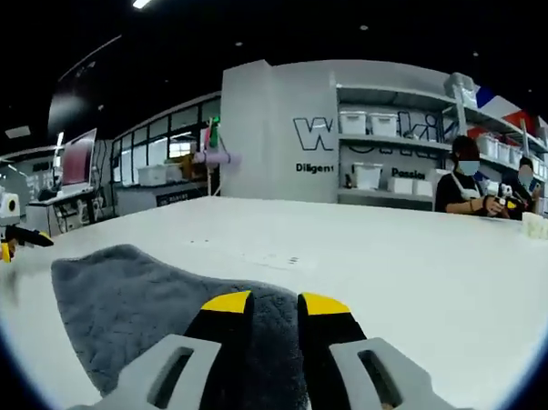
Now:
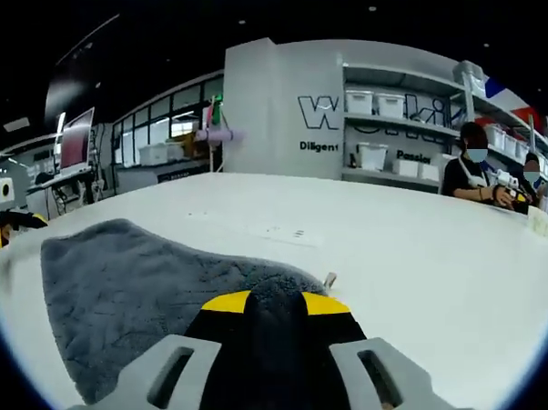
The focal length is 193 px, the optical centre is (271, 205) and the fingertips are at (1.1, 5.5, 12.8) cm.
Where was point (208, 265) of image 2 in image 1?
[212, 288]
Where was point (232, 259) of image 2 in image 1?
[232, 282]
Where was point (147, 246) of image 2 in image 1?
[155, 273]
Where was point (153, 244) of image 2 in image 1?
[161, 271]
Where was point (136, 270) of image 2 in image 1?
[148, 295]
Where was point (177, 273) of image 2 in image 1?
[186, 297]
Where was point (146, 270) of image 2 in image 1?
[157, 295]
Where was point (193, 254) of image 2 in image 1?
[199, 280]
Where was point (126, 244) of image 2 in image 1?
[135, 270]
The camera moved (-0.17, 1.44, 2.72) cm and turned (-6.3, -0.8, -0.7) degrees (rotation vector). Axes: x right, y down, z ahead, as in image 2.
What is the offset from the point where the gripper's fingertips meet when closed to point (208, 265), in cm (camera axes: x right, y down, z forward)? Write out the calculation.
In image 1: (212, 288)
Lens distortion: too large to triangulate
Estimated depth ~ 15.2 cm
Right of the camera ~ -5.3 cm
Down from the camera ~ 5.0 cm
Offset = (right, down, depth) - fingertips = (-5.3, 5.0, 15.2) - (1.1, 5.5, 12.8) = (-6.4, -0.5, 2.4) cm
If I closed now, would that point be between the fingertips? no
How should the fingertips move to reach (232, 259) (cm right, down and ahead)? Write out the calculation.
In image 1: (232, 282)
Lens distortion: small
Without the rotation = (232, 282) rotated by (6.3, 0.8, 0.7) degrees = (235, 258)
Shift in x = 235 - 232 = 3 px, too small to triangulate
Estimated depth ~ 15.7 cm
Right of the camera ~ -3.3 cm
Down from the camera ~ 4.6 cm
Offset = (right, down, depth) - fingertips = (-3.3, 4.6, 15.7) - (1.1, 5.5, 12.8) = (-4.4, -0.9, 2.9) cm
If I closed now, would that point be between the fingertips? no
